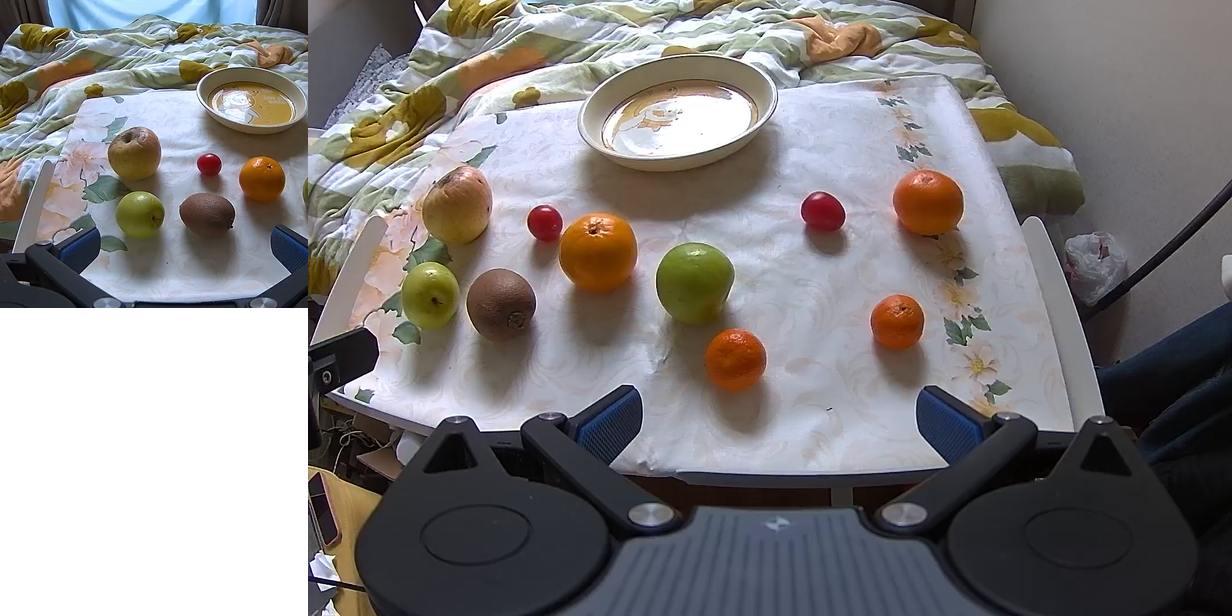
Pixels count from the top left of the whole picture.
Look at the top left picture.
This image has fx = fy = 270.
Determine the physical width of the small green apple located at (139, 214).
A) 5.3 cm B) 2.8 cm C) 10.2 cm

A

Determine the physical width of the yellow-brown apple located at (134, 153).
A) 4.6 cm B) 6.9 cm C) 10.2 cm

B

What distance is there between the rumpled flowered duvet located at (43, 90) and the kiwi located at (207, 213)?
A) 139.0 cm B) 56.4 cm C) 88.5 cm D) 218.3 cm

C

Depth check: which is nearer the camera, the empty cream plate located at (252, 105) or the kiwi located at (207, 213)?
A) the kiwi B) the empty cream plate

A

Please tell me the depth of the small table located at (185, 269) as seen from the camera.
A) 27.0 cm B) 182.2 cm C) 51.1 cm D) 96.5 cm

A

